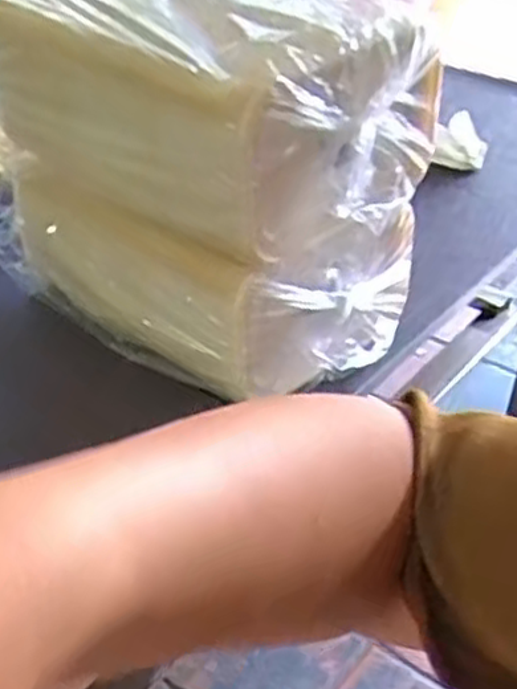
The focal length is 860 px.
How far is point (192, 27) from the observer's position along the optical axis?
525 millimetres

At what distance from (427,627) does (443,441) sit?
6.5 cm

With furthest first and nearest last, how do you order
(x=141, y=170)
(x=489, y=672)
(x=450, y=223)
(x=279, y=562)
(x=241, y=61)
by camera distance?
1. (x=450, y=223)
2. (x=141, y=170)
3. (x=241, y=61)
4. (x=489, y=672)
5. (x=279, y=562)

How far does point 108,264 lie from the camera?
62.1 centimetres

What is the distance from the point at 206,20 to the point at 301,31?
0.217ft

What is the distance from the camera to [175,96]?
1.646 ft

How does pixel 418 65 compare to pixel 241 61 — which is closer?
pixel 241 61

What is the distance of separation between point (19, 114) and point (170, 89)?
0.538 ft

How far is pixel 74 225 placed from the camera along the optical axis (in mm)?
630

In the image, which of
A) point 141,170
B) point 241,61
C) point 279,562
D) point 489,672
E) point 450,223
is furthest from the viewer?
point 450,223

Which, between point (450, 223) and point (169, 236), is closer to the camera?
point (169, 236)

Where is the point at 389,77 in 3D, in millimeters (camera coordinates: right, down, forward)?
(84, -172, 571)

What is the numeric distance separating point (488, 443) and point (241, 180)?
0.256m

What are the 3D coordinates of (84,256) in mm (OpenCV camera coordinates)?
(-129, -65, 632)

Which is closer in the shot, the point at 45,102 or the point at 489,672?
the point at 489,672

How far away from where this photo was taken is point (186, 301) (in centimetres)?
59.2

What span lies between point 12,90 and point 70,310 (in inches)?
7.00

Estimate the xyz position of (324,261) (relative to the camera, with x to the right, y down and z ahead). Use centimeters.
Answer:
(4.6, -5.8, 60.9)

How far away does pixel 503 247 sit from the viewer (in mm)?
834

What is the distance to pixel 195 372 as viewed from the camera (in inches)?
24.80

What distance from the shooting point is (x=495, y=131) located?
1.095 meters

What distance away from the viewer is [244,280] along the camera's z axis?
565mm

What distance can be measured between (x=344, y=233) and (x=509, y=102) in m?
0.565
